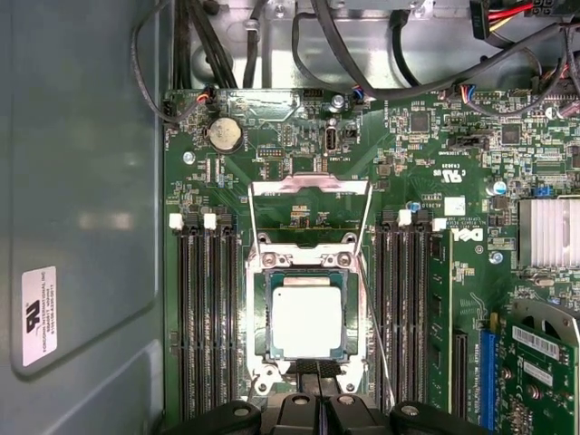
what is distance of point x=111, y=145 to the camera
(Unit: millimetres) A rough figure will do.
about 167 mm
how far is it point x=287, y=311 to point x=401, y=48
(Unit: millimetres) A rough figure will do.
about 183 mm
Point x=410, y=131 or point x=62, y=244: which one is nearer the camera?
point x=62, y=244
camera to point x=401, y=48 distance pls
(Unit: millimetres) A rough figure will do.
about 231 mm
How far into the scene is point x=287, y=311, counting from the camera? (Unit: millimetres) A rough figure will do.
about 220 mm
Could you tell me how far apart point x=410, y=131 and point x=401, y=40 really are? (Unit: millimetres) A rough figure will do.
about 62 mm
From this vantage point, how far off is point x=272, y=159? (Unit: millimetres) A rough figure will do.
about 228 mm
